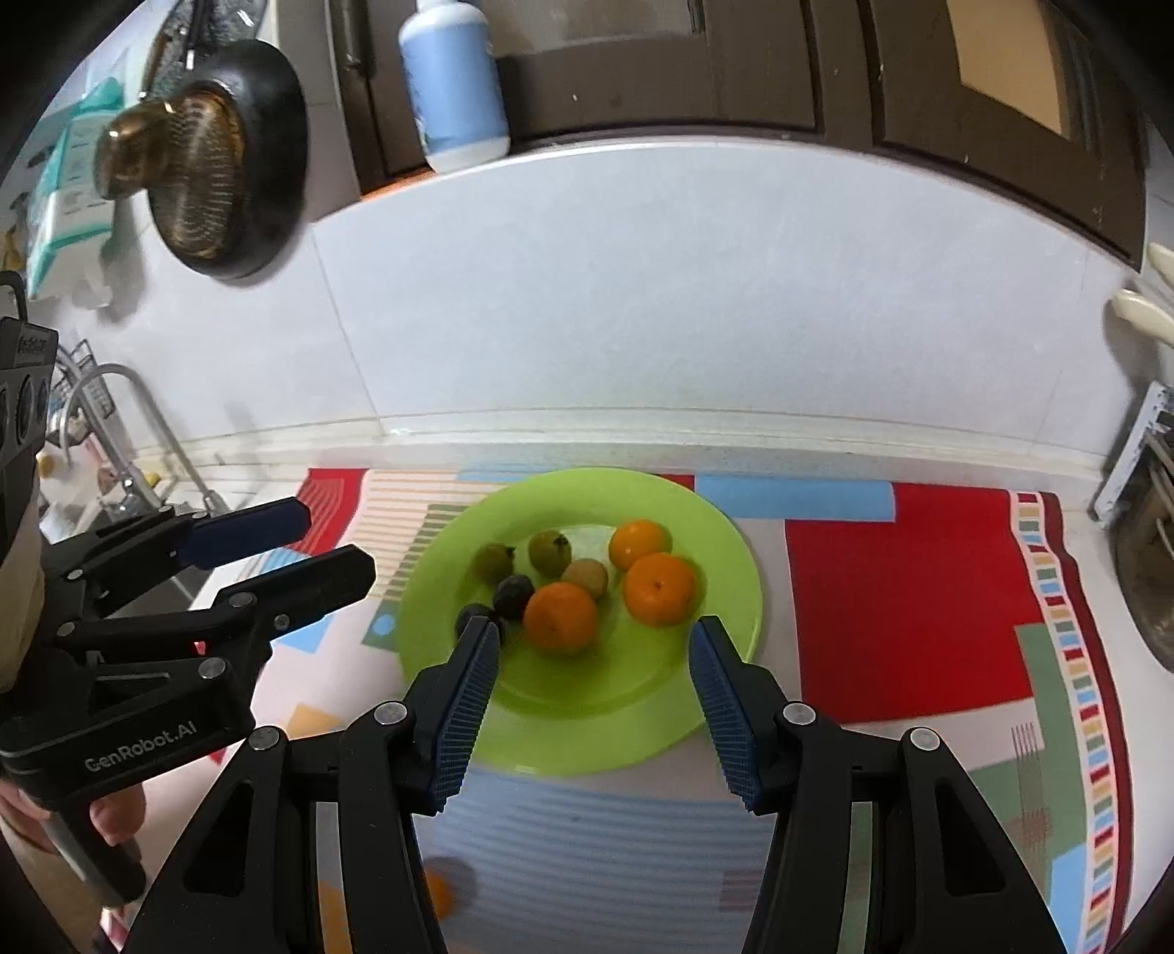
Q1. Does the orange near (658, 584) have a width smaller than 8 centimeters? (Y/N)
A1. Y.

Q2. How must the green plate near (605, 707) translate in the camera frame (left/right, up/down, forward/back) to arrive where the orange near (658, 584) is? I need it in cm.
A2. Right 3 centimeters; up 6 centimeters; forward 2 centimeters.

